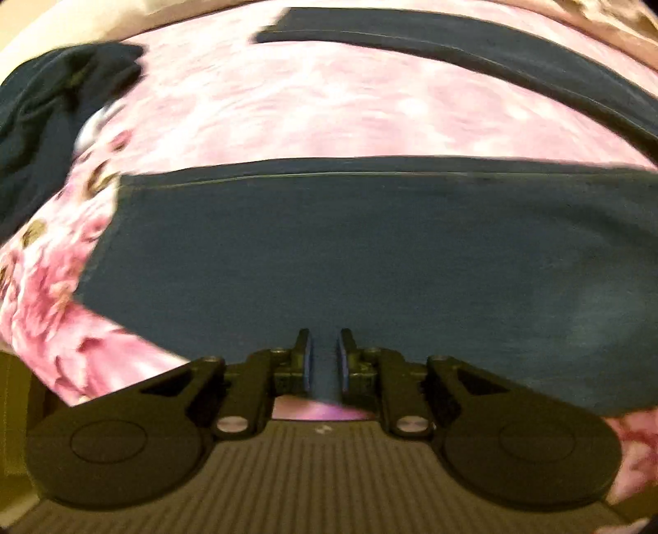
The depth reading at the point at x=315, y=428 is 6.2cm.
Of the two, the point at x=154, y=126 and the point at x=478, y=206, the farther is the point at x=154, y=126.
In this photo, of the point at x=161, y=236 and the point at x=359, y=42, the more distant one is the point at x=359, y=42.
